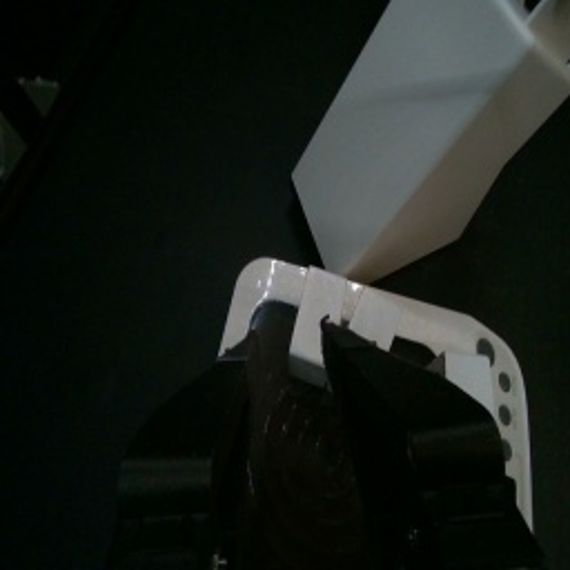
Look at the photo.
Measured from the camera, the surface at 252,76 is 265 millimetres away.
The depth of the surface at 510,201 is 247 millimetres.
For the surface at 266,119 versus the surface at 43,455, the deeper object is the surface at 266,119.
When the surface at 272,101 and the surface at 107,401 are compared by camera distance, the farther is the surface at 272,101.
